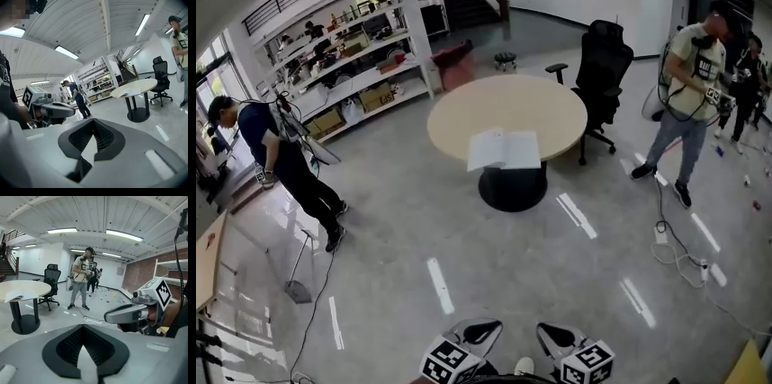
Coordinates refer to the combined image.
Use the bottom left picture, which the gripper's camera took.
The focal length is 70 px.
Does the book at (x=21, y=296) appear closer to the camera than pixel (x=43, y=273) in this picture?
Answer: yes
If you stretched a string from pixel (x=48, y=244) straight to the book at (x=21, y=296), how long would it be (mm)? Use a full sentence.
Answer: The estimated distance from the book at (x=21, y=296) to pixel (x=48, y=244) is 5200 millimetres.
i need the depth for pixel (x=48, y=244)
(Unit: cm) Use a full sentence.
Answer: From the viewpoint of this photo, pixel (x=48, y=244) is 373 centimetres away.
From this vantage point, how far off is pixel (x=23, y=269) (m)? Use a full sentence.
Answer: Pixel (x=23, y=269) is at a depth of 3.98 metres.
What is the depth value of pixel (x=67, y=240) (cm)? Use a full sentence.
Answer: The distance from the camera to pixel (x=67, y=240) is 359 centimetres.
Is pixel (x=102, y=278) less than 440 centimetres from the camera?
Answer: no
